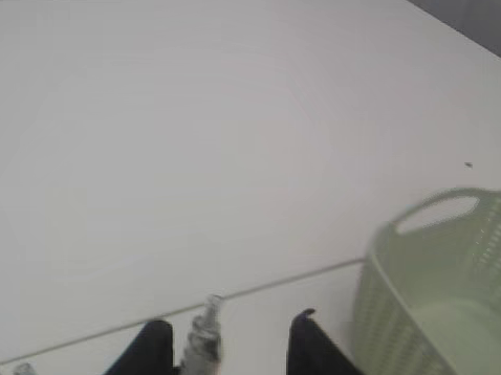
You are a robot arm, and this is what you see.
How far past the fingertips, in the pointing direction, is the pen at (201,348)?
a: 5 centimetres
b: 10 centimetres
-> a
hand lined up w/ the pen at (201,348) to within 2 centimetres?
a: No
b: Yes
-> a
